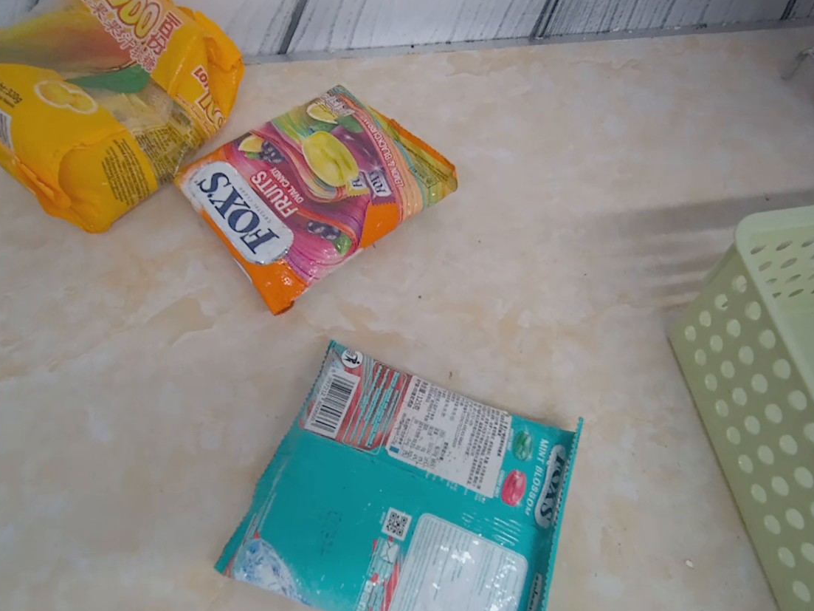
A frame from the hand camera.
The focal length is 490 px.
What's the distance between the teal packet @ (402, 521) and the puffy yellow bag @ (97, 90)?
approximately 0.319 m
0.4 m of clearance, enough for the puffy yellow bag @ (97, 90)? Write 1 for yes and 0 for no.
1
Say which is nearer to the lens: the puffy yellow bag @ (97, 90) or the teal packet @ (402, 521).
the teal packet
